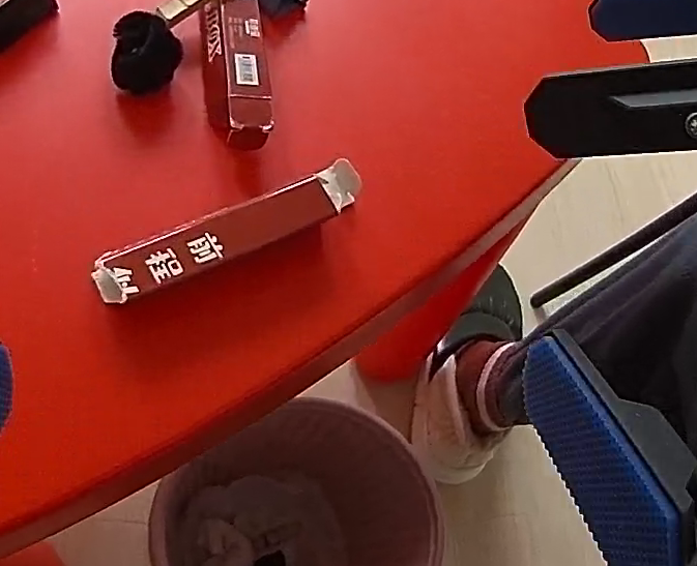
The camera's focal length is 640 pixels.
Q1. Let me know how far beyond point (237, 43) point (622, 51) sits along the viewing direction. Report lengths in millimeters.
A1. 93mm

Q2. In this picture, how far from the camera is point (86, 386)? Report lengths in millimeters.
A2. 176mm

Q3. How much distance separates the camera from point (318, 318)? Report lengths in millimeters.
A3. 206mm

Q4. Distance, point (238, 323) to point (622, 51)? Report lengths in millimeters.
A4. 272mm

